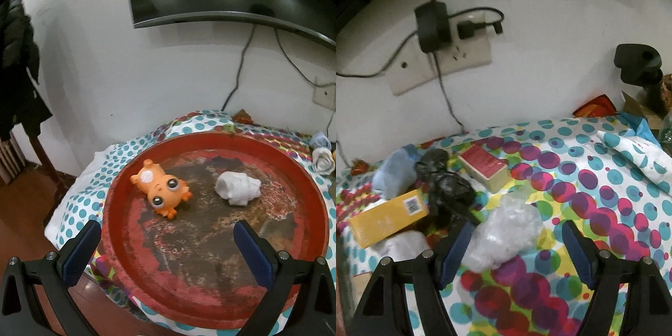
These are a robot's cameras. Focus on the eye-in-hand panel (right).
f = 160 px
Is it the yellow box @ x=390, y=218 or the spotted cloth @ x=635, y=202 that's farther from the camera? The spotted cloth.
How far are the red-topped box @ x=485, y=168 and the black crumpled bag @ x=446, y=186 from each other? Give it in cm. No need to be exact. 5 cm.
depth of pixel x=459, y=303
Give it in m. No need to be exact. 0.11 m.
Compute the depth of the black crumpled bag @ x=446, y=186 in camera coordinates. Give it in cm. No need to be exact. 16 cm.
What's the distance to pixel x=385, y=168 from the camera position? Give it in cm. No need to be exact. 17 cm.
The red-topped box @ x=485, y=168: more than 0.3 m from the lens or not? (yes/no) No.
